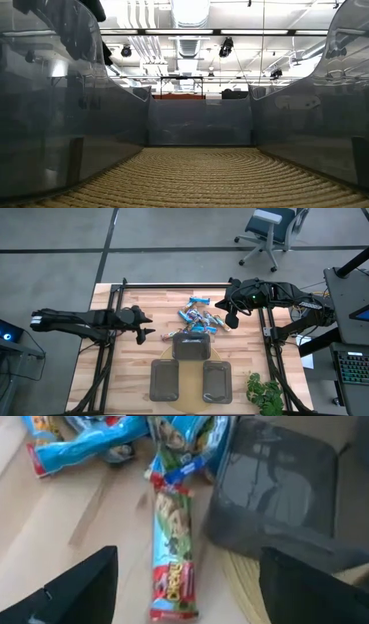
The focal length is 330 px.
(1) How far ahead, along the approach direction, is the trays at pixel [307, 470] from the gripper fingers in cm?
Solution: About 24.8 cm.
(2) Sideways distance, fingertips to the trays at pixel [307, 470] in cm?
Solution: Right by 15.0 cm.
